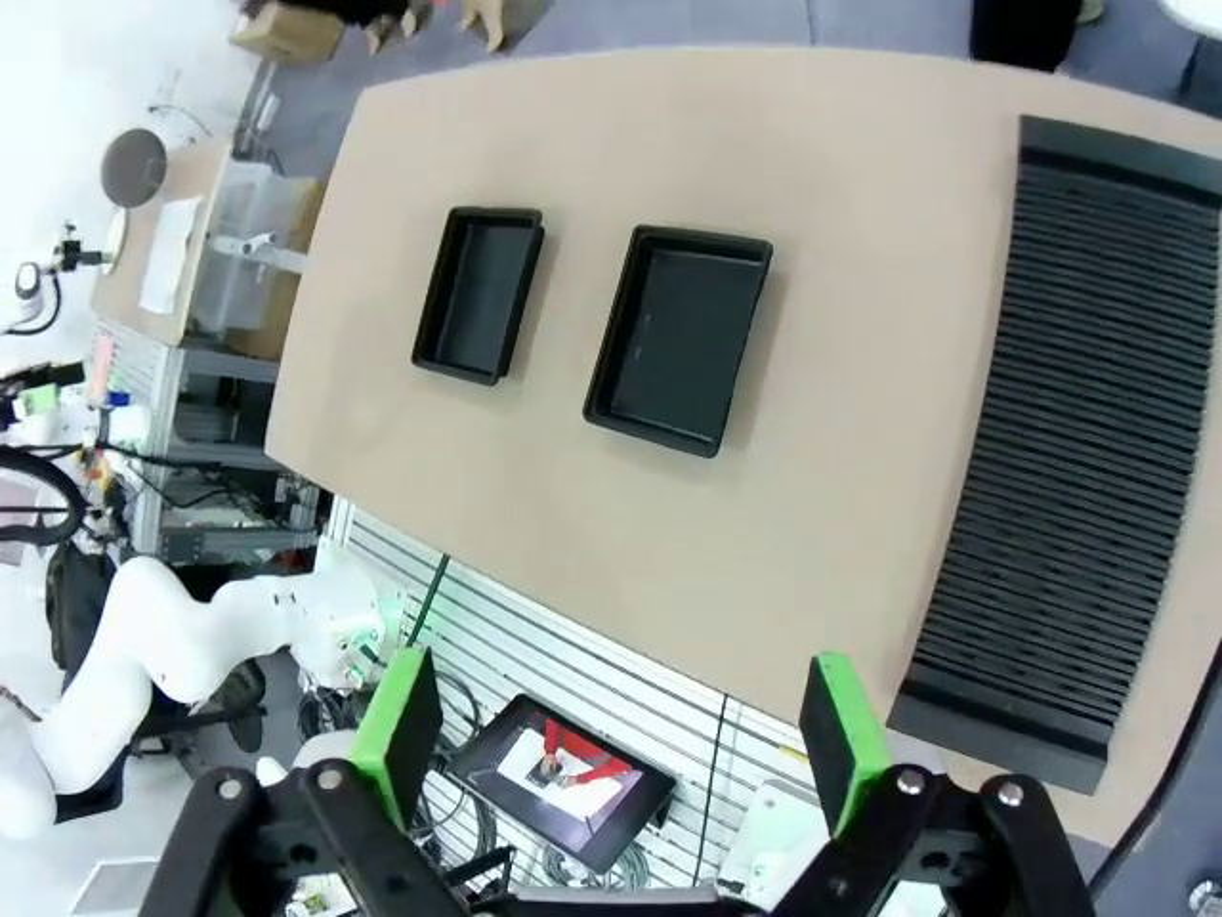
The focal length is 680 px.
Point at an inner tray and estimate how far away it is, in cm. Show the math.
Location: (690, 285)
Opposite edges: (611, 316), (744, 352)
Size in pixels = sqrt((744 - 611)**2 + (352 - 316)**2) = 138 px
Real size ~ 12.7 cm
Depth = focal length * real size / size in pixels = 680 * 12.7 / 138 = 62.6 cm
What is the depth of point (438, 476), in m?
0.771
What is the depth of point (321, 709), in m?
1.080
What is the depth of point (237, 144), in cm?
277.6
